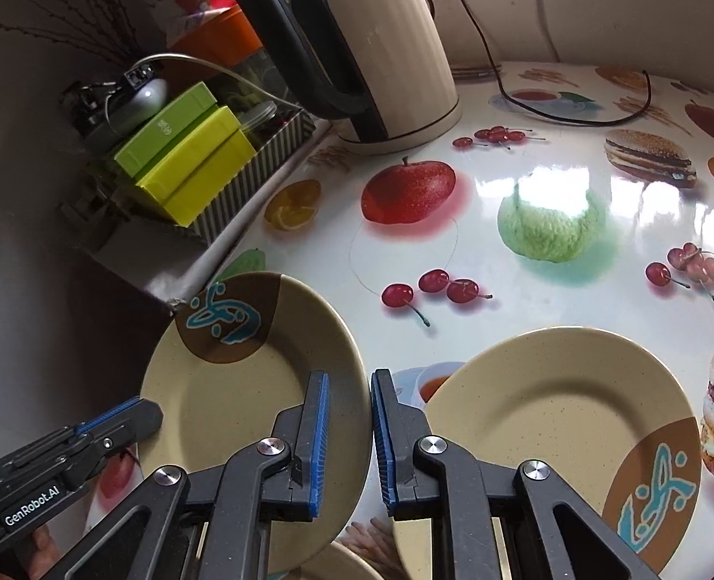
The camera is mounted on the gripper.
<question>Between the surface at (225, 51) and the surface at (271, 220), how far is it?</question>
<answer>0.273 metres</answer>
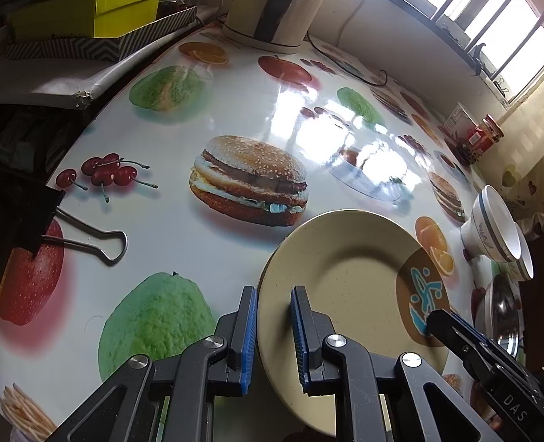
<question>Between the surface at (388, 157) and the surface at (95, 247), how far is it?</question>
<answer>0.321 metres</answer>
